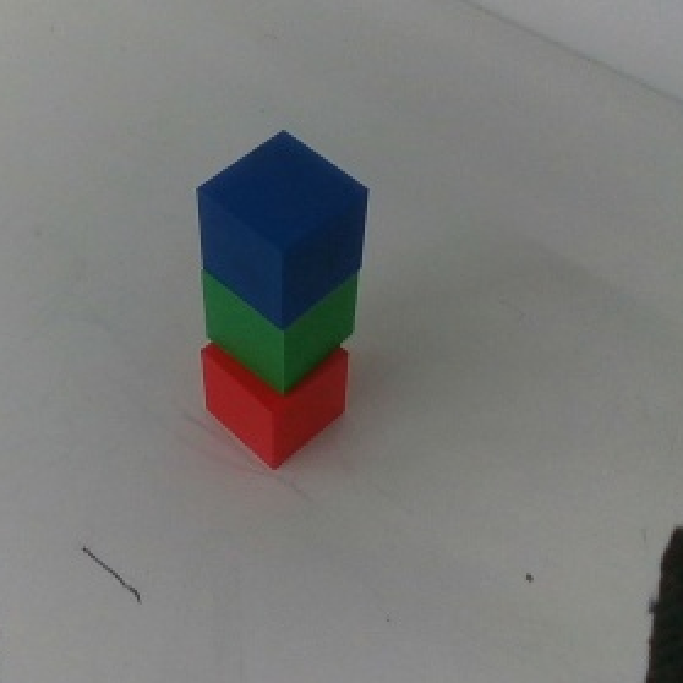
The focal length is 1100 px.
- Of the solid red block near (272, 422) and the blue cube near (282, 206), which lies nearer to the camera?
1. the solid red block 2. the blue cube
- 2. the blue cube
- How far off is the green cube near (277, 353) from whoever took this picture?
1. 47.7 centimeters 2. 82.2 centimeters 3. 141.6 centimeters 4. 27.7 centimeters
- 1. 47.7 centimeters
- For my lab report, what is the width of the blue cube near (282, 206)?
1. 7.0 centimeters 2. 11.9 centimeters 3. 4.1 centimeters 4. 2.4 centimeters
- 1. 7.0 centimeters
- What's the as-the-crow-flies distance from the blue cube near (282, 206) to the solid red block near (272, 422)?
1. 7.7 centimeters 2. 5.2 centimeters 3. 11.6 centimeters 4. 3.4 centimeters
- 3. 11.6 centimeters
